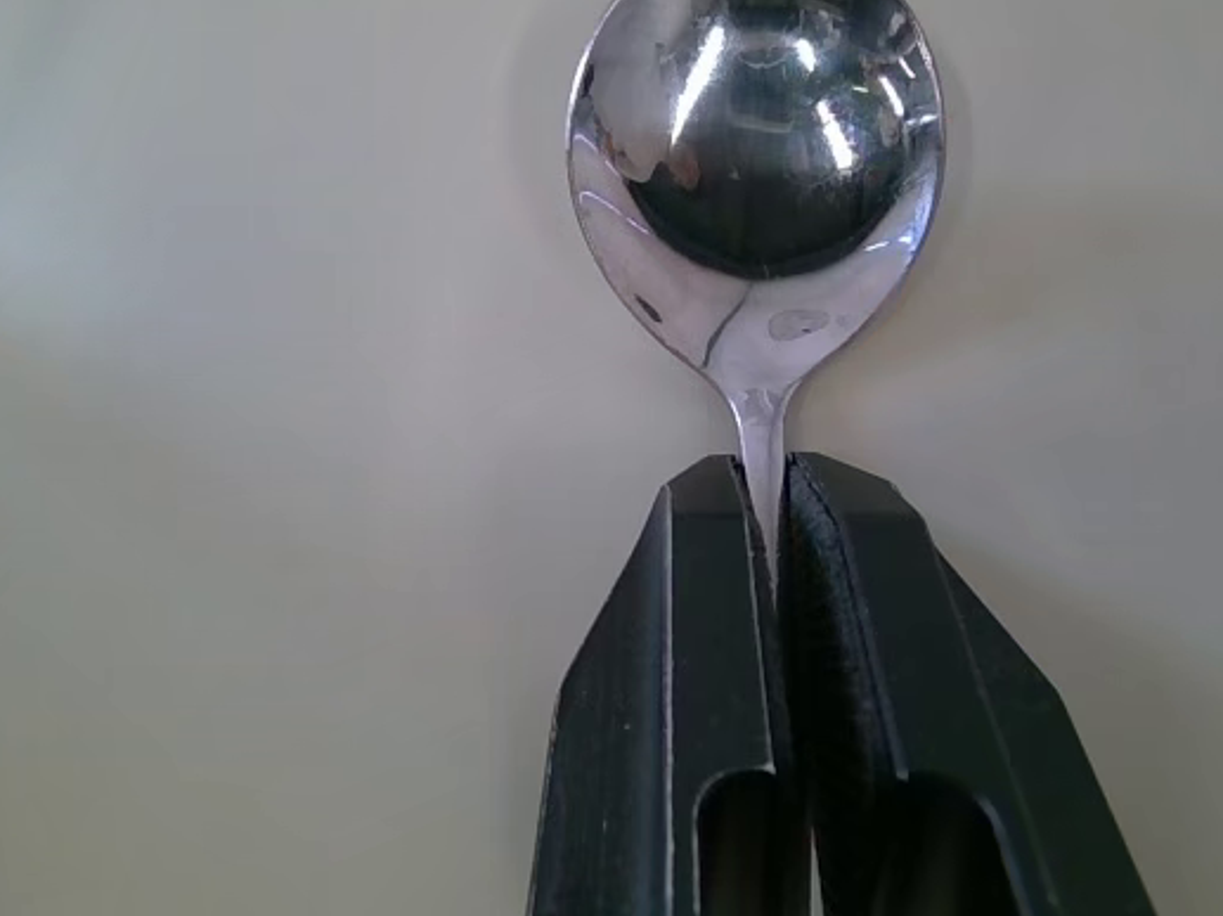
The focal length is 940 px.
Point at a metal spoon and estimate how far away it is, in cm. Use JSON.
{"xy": [755, 140], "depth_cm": 10.4}
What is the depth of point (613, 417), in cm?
10.9
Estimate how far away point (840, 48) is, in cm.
10.5
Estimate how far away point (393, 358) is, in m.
0.115
